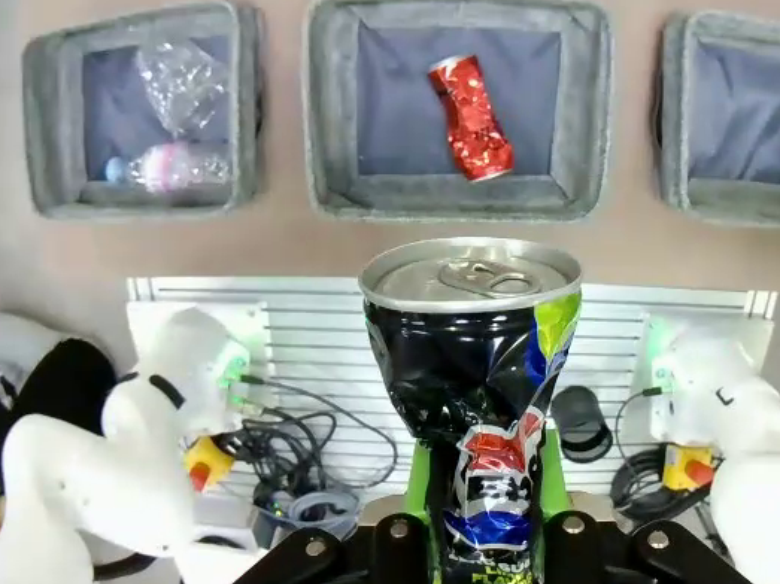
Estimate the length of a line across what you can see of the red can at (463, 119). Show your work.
Actual size ≈ 4.5 cm
Opposite edges: (448, 126), (492, 109)
Size in the image = √((492 − 448)² + (126 − 109)²) = 47 px
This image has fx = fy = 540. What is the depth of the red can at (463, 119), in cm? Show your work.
Depth = focal length × actual size / size in the image = 540 × 4.5 / 47 = 51.7 cm
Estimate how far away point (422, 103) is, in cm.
52.8
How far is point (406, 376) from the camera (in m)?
0.12
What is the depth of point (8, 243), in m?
1.46
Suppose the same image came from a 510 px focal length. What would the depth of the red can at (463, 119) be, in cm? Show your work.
Depth = focal length × actual size / size in the image = 510 × 4.5 / 47 = 48.8 cm
